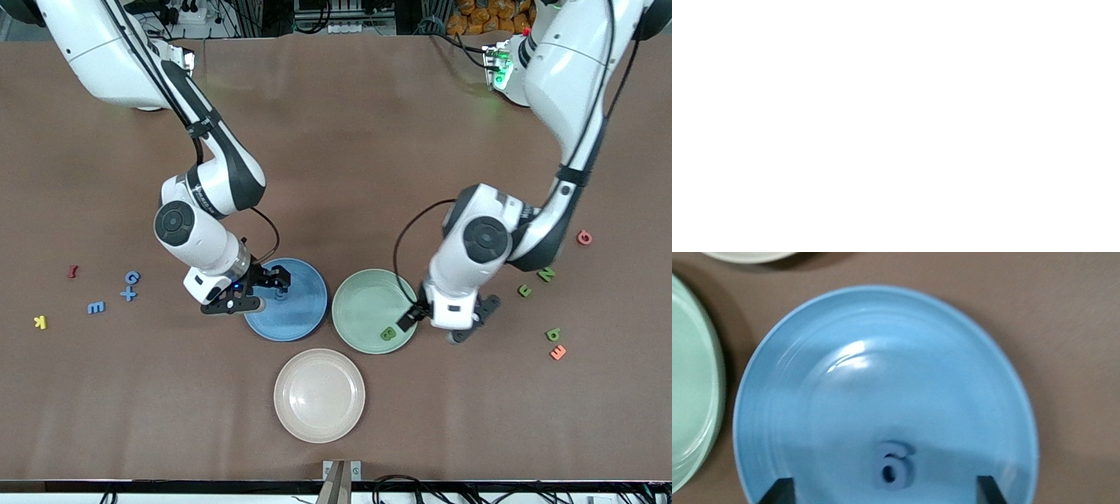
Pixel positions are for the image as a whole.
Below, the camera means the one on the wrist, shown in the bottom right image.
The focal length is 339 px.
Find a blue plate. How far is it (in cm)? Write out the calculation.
Location: (889, 369)
Opposite edges: (733, 427), (1035, 427)
Size in the image = 1035 - 733 = 302 px
Real size ≈ 19.6 cm
Depth = focal length * real size / size in the image = 339 * 19.6 / 302 = 22.0 cm
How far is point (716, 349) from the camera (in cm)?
24.2
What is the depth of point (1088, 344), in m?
0.197
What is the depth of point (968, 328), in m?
0.194
